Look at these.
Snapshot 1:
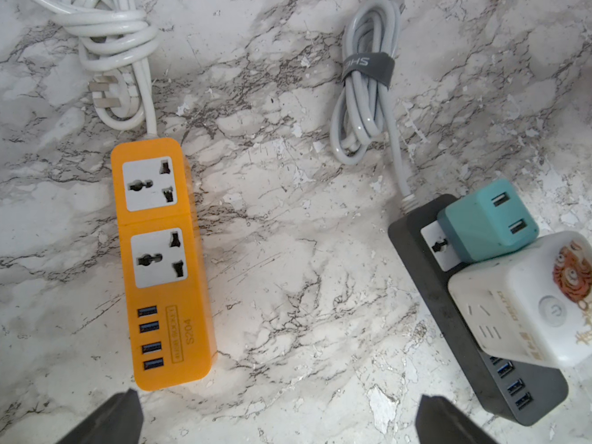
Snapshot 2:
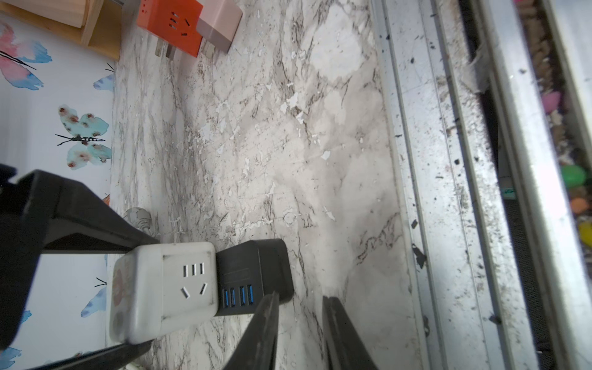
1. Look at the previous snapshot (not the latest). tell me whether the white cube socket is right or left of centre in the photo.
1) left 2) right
2
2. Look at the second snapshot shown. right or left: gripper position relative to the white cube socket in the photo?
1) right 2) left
1
